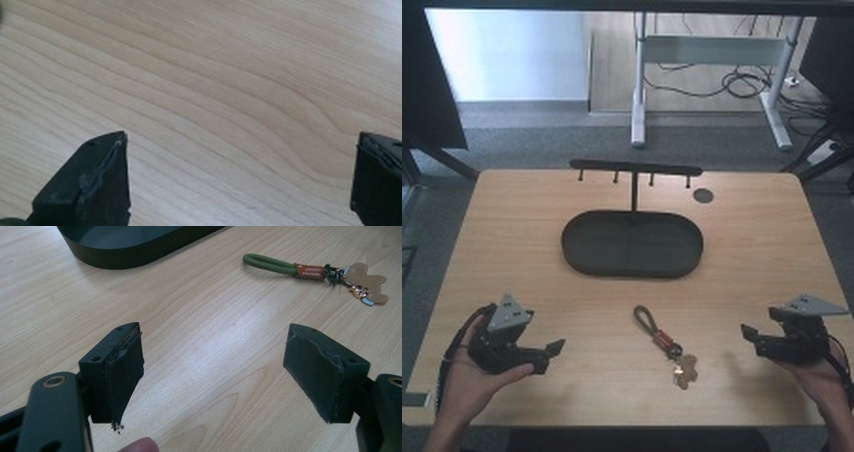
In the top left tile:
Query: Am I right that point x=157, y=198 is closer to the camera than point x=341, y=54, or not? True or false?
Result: true
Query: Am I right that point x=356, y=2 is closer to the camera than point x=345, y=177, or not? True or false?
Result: false
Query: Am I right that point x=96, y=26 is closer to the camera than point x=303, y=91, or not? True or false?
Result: false
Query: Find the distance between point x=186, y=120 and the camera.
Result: 17.8 centimetres
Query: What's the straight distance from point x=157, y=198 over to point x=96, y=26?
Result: 11.7 centimetres
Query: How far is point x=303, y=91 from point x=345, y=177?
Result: 4.9 centimetres
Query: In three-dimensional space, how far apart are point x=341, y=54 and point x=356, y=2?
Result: 4.6 centimetres
